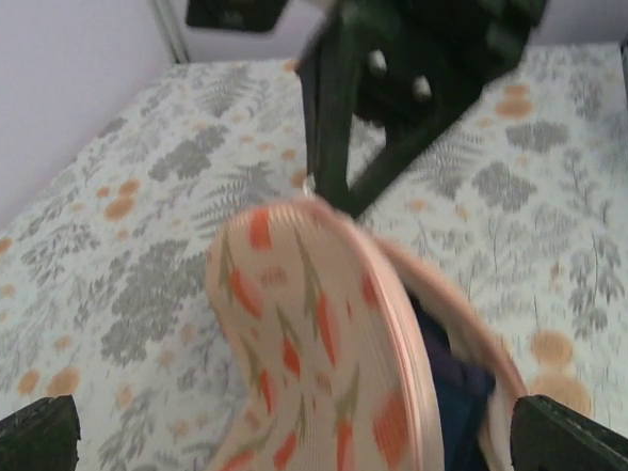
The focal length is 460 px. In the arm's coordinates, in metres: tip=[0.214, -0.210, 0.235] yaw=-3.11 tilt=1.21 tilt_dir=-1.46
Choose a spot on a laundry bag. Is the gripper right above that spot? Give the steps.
Laundry bag: pixel (368, 432)
Going straight down, the gripper lands: below the image
Error right in the image ≈ 0.012 m
Error up in the image ≈ 0.020 m
Image right, in the arm's axes = (cos(yaw), sin(yaw)) = (cos(-3.11), sin(-3.11)) = (-1.000, -0.032)
Image up, in the arm's axes = (-sin(yaw), cos(yaw)) = (0.032, -1.000)
Move = error right · image right + error up · image up = 0.012 · (-1.000, -0.032) + 0.020 · (0.032, -1.000) = (-0.011, -0.020) m
Target = tip + move = (0.214, -0.210) + (-0.011, -0.020) = (0.203, -0.230) m
Distance to move = √((-0.011)² + (-0.020)²) = 0.023 m
Lined up (within 0.02 m)? 0.023 ≥ 0.02, so no
